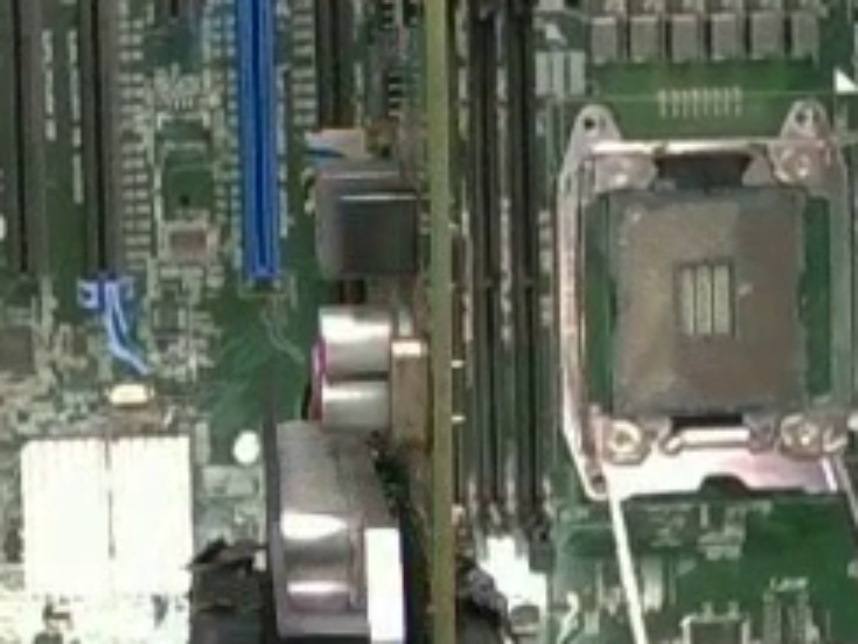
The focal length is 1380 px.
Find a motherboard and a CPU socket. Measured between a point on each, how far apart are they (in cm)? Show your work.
Motherboard: at (131, 152), depth ≈ 36.2 cm
CPU socket: at (702, 250), depth ≈ 35.8 cm
Difference across the image ≈ 15.1 cm
Depth difference = 36.2 - 35.8 = 0.4 cm
Distance = sqrt(difference across the image^2 + depth difference^2) = sqrt(15.1^2 + 0.4^2) = 15.1 cm
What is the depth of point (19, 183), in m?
0.358
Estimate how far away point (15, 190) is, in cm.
36.1
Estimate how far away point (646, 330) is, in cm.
35.9
